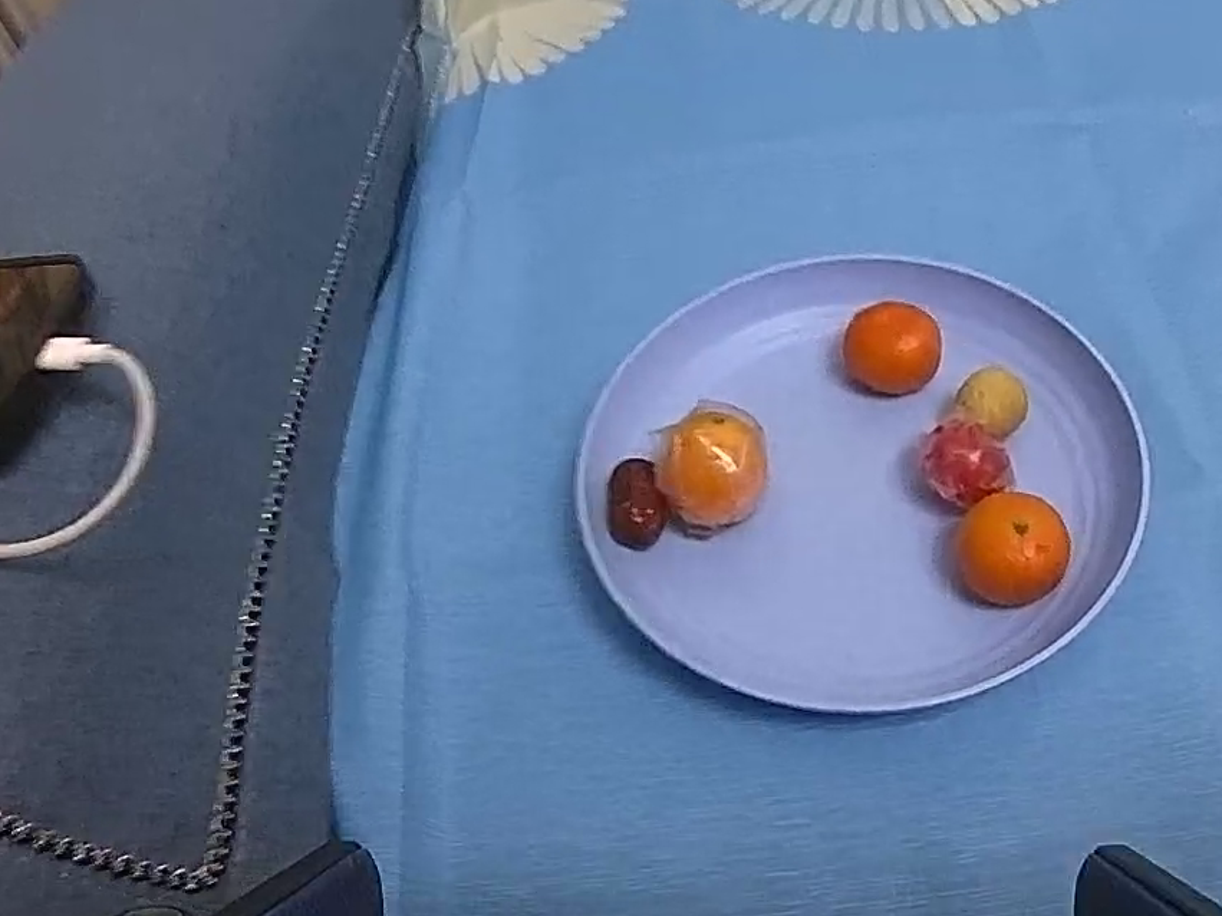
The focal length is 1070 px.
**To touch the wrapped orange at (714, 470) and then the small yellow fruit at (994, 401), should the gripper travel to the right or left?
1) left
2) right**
2) right

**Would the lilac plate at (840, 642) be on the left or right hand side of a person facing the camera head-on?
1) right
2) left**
2) left

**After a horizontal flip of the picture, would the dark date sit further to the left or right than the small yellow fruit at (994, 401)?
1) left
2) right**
2) right

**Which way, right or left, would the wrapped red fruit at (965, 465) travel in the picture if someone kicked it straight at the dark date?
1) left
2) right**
1) left

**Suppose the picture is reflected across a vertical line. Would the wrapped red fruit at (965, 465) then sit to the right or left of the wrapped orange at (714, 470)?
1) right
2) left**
2) left

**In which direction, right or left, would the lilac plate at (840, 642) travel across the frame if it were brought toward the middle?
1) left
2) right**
1) left

